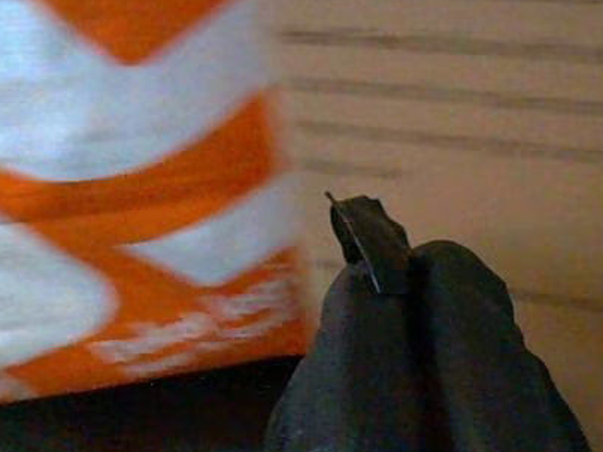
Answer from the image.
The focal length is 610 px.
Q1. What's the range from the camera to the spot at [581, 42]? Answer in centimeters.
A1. 13.2 centimeters

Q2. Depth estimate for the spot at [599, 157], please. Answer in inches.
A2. 5.9 inches

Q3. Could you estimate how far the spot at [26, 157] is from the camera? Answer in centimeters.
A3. 22.1 centimeters

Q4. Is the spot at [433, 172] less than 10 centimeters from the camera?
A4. nope

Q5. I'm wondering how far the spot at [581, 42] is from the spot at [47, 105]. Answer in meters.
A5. 0.166 meters

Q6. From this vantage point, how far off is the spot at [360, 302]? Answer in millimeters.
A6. 73 millimeters

